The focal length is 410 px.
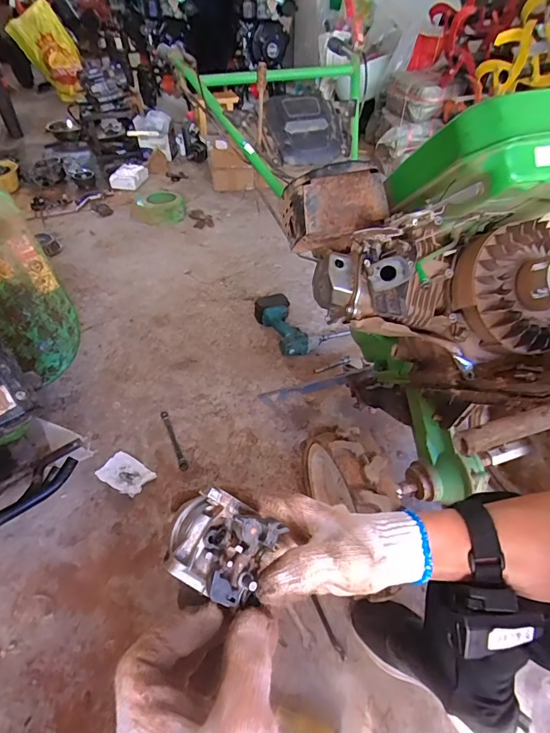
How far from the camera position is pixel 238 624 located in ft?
0.827

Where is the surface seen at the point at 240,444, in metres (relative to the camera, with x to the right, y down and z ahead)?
(-0.091, 0.205, 1.087)

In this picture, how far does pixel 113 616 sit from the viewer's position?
2.539 feet

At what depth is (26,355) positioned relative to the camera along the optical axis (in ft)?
3.182

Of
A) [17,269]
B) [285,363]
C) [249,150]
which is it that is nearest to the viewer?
[17,269]

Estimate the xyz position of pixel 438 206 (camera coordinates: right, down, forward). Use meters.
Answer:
(0.187, -0.183, 0.473)

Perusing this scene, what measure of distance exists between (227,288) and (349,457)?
3.902 ft

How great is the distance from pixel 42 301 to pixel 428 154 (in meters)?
0.882

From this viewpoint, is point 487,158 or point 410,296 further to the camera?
point 410,296

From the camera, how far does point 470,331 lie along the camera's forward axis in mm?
556

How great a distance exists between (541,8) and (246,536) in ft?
6.378

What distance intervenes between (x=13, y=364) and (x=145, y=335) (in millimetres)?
809

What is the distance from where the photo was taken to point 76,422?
1.145m

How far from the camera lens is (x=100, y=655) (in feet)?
2.400

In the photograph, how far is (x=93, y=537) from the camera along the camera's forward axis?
90.0 cm

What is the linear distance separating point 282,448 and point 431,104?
2174 millimetres

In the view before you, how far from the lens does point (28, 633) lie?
0.761 meters

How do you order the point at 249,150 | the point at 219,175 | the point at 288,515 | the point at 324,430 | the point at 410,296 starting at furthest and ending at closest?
1. the point at 219,175
2. the point at 249,150
3. the point at 324,430
4. the point at 410,296
5. the point at 288,515

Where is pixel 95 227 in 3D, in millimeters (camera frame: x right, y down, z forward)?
(-896, -698, 2062)

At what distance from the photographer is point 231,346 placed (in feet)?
4.651

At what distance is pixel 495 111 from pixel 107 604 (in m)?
0.974

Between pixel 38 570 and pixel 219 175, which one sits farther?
pixel 219 175

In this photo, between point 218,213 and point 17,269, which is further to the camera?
point 218,213
